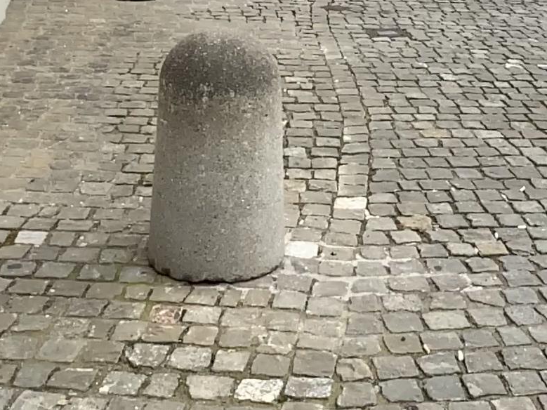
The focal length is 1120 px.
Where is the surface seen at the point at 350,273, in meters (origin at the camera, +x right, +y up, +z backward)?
(0.22, -0.20, -3.27)

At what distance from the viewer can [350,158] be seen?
4.24 meters

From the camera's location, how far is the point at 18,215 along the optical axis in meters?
3.62

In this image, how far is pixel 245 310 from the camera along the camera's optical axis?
3.05m

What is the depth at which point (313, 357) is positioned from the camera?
281 cm

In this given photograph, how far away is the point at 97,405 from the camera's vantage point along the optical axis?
8.60ft

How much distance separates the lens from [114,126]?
453 centimetres

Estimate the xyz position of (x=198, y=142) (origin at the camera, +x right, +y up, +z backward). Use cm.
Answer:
(-20, 17, -308)

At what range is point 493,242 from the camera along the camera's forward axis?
3.50 m

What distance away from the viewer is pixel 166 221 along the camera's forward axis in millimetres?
3211

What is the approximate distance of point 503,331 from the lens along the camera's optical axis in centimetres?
294
